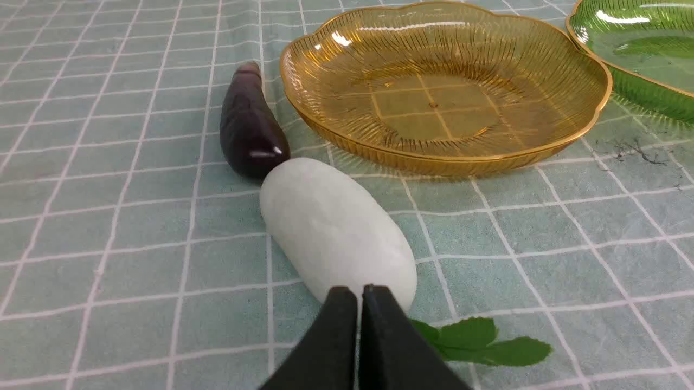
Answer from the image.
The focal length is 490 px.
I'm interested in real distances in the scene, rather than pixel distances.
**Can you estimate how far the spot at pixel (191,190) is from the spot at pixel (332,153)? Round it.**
roughly 0.10 m

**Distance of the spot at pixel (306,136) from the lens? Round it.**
roughly 0.38 m

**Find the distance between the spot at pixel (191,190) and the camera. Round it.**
roughly 0.33 m

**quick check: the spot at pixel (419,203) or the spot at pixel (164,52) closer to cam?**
the spot at pixel (419,203)

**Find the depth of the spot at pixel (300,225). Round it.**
roughly 0.25 m

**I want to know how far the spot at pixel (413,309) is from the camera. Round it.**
roughly 0.26 m

